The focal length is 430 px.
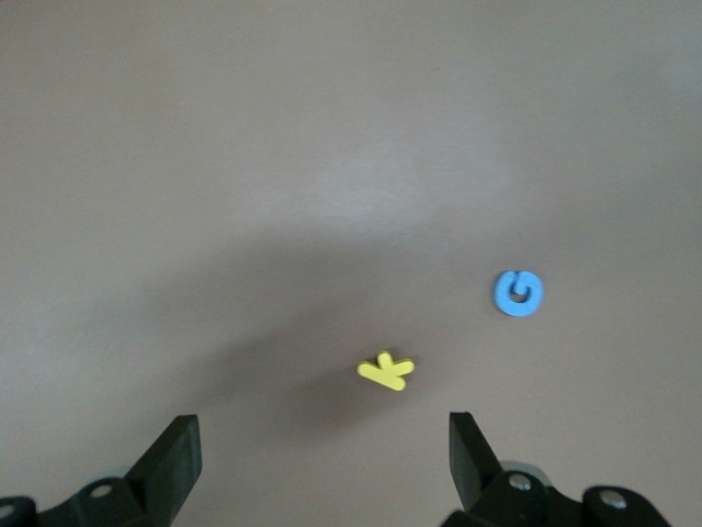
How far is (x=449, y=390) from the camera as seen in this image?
294 millimetres

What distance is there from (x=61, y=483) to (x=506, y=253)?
34.4cm

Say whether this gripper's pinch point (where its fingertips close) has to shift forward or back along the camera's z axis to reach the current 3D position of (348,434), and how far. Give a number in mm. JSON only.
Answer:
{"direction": "forward", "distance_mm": 130}

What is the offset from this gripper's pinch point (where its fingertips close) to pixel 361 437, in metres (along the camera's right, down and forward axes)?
(0.016, 0.060, 0.130)

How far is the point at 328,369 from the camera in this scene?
0.953ft

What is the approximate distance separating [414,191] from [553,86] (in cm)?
11.7

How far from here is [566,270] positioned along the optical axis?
291 millimetres

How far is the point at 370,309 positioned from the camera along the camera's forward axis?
288mm

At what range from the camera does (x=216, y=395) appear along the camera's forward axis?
289 millimetres

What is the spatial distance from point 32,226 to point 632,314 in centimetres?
41.2

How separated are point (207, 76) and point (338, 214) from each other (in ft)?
0.405

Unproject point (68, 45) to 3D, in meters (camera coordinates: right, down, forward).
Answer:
(-0.184, -0.142, 0.271)

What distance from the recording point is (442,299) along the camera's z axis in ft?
0.950

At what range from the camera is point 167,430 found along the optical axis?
0.441 feet

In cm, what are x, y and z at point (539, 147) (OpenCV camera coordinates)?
(12.5, -7.9, 28.5)

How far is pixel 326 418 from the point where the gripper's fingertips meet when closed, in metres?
0.137

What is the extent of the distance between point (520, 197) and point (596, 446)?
186 mm

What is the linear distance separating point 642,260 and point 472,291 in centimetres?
12.1

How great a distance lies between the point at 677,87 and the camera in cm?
28.4

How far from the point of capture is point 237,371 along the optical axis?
0.947 feet

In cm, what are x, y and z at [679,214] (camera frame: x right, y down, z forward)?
(22.5, -3.5, 29.0)

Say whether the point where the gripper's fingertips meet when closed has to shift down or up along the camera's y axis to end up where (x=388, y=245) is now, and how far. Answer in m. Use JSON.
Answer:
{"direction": "up", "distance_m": 0.073}
